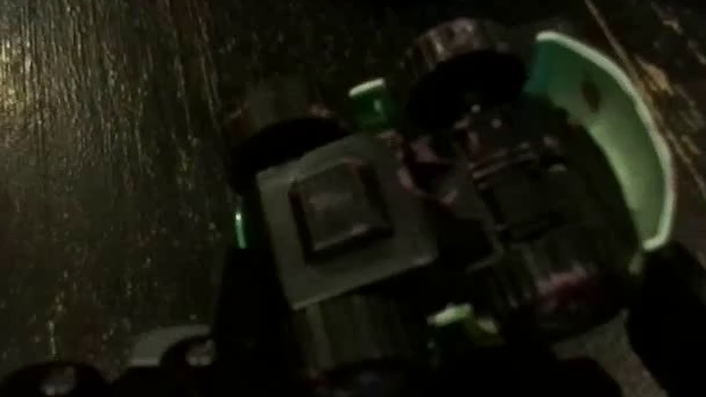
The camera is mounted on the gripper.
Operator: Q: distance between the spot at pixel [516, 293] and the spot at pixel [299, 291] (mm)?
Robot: 33 mm
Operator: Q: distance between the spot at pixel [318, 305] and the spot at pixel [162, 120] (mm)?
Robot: 113 mm
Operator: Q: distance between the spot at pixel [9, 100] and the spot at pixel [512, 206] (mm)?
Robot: 157 mm
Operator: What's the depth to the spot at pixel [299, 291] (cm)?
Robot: 13.4 cm
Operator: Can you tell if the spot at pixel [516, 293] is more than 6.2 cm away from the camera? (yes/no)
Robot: Yes
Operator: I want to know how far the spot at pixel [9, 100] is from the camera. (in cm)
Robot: 23.5 cm
